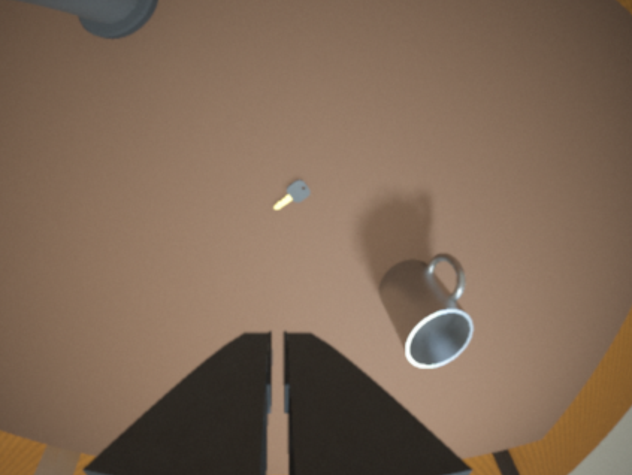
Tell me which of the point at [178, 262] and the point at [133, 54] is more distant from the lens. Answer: The point at [178, 262].
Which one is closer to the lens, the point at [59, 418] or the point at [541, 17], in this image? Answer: The point at [541, 17].
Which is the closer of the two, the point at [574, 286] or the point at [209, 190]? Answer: The point at [209, 190].
